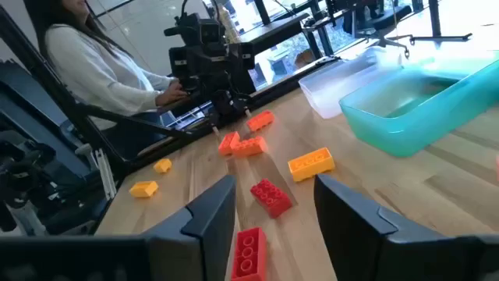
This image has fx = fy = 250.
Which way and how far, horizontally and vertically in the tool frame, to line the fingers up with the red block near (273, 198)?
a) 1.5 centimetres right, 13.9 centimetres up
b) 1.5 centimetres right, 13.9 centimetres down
b) 1.5 centimetres right, 13.9 centimetres down

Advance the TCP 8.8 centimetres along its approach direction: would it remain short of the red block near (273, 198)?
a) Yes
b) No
a) Yes

